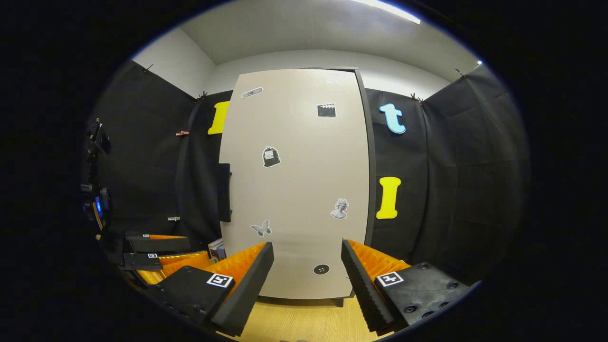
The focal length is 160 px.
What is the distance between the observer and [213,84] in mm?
1020

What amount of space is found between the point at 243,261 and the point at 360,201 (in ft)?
0.957

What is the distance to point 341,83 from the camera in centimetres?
35.7

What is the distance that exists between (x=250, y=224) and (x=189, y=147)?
1.025 metres

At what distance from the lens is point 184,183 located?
34.41 inches

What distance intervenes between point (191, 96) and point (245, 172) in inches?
51.13

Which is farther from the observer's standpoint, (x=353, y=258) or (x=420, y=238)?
(x=420, y=238)

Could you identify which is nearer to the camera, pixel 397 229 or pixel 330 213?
pixel 330 213

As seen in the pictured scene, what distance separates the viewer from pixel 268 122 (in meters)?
0.363

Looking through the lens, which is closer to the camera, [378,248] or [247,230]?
[247,230]

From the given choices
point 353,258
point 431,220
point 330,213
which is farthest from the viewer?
point 431,220

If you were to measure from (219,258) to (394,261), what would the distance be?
67.0 centimetres

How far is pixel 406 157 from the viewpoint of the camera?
0.885 m

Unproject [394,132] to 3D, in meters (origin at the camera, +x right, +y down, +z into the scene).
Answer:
(0.630, -0.339, 0.901)

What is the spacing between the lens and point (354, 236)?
0.327m

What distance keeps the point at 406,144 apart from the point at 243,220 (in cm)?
109.9

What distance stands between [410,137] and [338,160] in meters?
0.925

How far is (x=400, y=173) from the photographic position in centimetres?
88.3

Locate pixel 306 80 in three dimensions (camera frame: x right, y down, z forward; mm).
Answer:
(4, -317, 368)

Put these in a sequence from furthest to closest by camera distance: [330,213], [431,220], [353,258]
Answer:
[431,220] > [330,213] > [353,258]

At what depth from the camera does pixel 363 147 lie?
1.099ft

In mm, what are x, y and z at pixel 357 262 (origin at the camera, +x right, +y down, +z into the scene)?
(41, 78, 95)

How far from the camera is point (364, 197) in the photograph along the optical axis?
329mm
